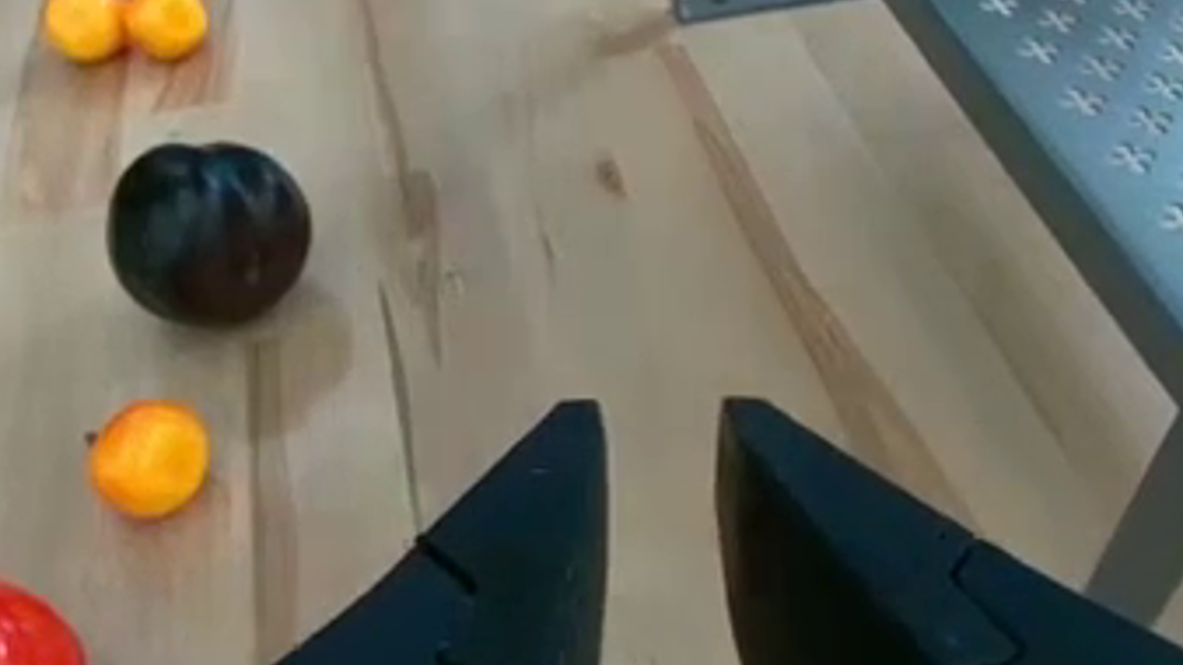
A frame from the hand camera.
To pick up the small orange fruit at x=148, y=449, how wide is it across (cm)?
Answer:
3.0
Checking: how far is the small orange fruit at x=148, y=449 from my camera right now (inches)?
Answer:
11.9
